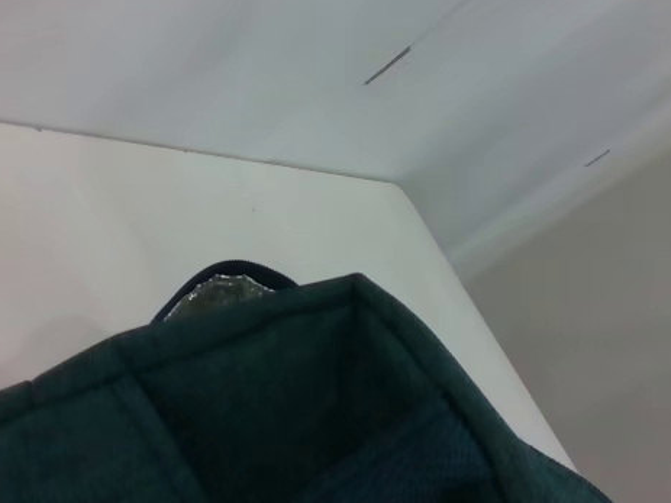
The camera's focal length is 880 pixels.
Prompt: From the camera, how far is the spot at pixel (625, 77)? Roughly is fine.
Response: 95cm

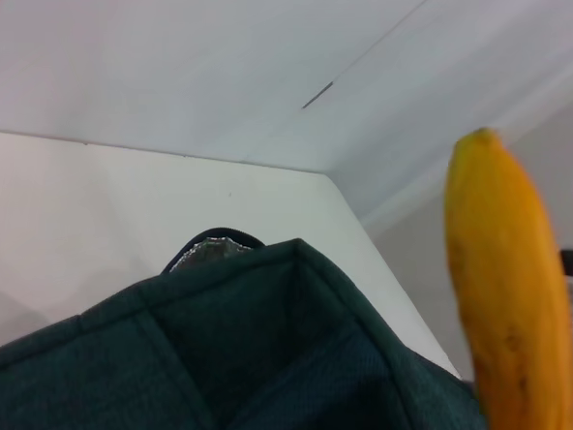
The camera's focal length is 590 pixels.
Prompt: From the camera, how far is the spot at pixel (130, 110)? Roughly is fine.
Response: 48cm

